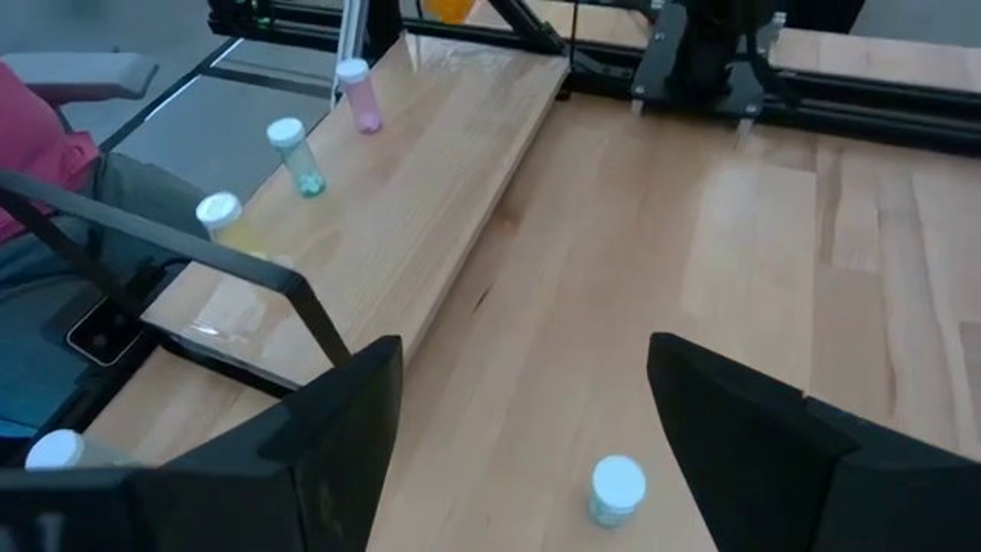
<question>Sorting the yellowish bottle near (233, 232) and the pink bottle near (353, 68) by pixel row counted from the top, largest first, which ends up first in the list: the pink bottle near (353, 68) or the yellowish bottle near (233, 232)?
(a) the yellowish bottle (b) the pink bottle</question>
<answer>a</answer>
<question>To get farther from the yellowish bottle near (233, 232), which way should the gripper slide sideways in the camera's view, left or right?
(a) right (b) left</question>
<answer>a</answer>
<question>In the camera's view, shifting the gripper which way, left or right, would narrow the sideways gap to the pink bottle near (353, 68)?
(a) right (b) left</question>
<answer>b</answer>
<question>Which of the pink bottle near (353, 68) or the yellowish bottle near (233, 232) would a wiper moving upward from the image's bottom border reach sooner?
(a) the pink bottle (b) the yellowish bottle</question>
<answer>b</answer>
